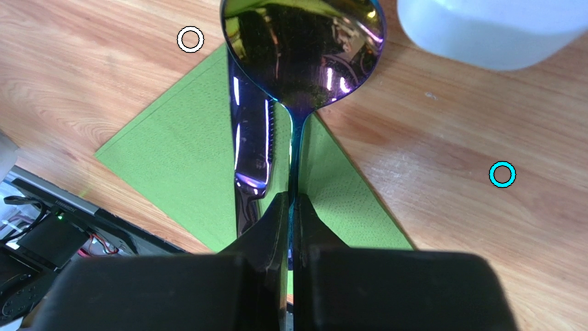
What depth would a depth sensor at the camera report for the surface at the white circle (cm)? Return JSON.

{"result_cm": 10.7}

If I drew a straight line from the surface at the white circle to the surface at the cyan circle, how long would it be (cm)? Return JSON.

{"result_cm": 11.6}

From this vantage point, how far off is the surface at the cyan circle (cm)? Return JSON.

{"result_cm": 9.4}

